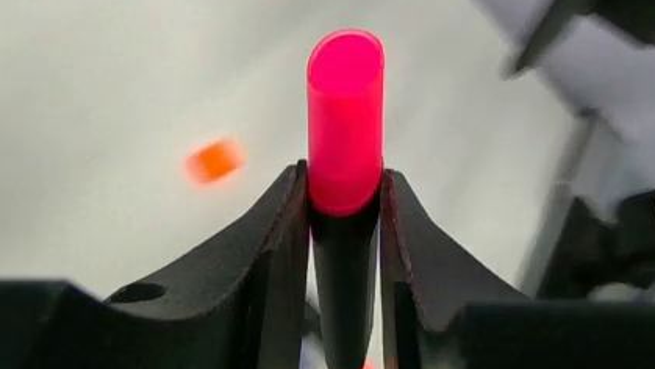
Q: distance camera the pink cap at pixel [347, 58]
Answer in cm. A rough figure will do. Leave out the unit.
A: 13
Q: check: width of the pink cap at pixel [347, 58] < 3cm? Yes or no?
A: Yes
